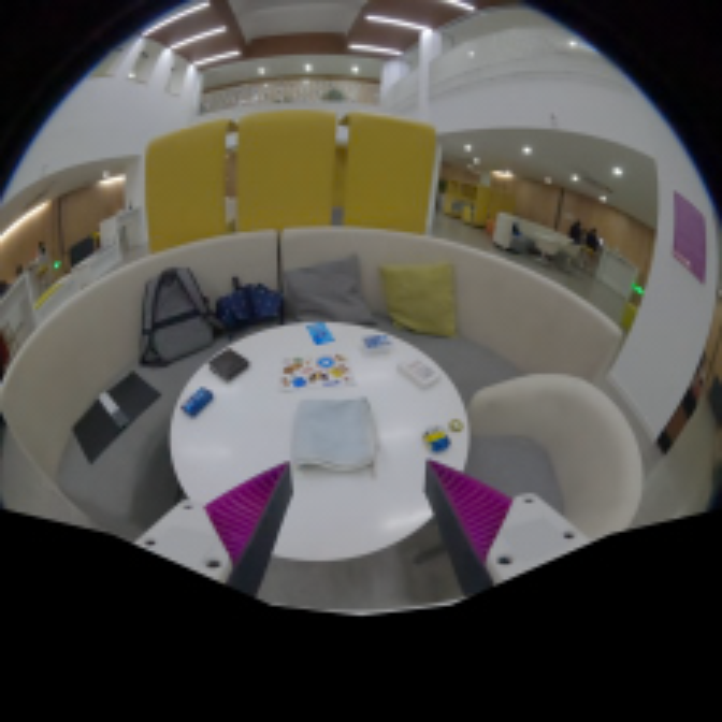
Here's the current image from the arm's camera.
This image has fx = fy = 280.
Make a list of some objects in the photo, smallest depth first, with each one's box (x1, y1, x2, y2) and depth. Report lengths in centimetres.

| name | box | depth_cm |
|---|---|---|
| blue and yellow object | [422, 425, 451, 454] | 63.7 |
| light blue folded cloth | [290, 396, 377, 471] | 65.1 |
| blue case | [180, 387, 213, 416] | 66.3 |
| black wallet | [210, 348, 248, 380] | 79.5 |
| white box | [400, 358, 442, 387] | 83.3 |
| sticker sheet | [280, 355, 355, 390] | 83.7 |
| blue and white box | [361, 335, 393, 355] | 91.5 |
| blue card | [306, 322, 335, 345] | 100.2 |
| gray backpack | [142, 268, 216, 367] | 118.3 |
| dark blue bag | [216, 277, 284, 332] | 134.5 |
| gray pillow | [284, 255, 374, 326] | 145.2 |
| yellow green pillow | [380, 264, 454, 335] | 147.6 |

